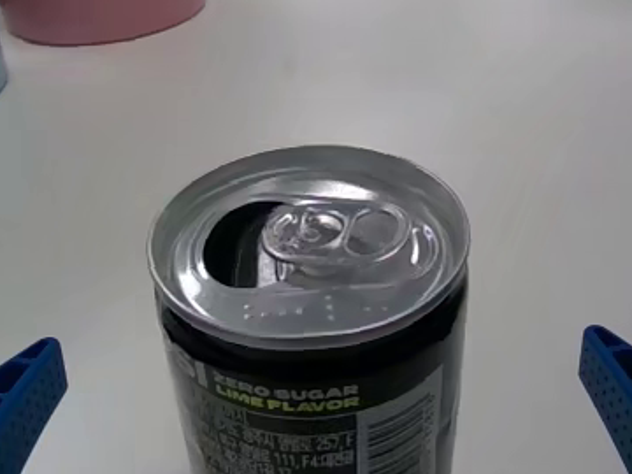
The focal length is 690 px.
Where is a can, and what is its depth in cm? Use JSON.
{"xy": [315, 343], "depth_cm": 9.4}
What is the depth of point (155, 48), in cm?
46.7
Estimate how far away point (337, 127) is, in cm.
36.0
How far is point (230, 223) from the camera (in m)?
0.118
